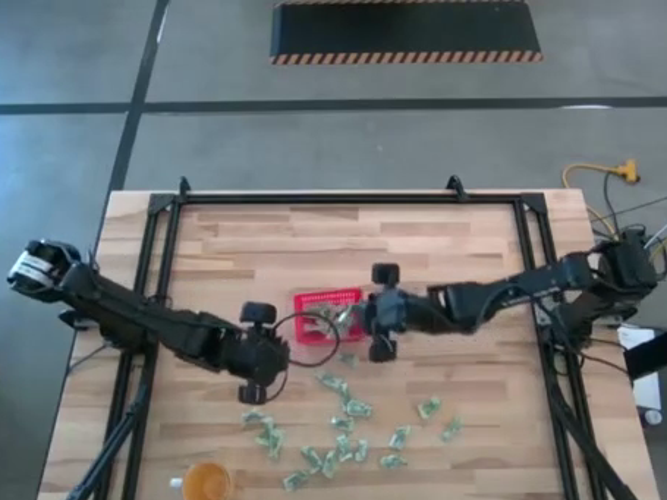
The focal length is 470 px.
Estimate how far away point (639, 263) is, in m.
0.669
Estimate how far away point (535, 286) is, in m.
0.701
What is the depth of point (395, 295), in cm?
76.5
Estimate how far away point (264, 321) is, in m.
0.864
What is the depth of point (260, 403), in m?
0.842
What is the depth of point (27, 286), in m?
0.677
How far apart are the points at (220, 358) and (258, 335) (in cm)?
14.9
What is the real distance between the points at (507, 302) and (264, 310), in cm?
42.5
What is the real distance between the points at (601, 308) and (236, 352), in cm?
61.2
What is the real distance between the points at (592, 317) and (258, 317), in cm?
60.4
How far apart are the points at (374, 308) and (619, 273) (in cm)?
38.1
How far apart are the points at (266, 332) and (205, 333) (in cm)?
18.0
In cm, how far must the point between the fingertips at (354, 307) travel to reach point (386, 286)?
9.9
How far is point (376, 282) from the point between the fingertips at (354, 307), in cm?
10.5
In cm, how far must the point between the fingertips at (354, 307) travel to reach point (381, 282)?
11.3
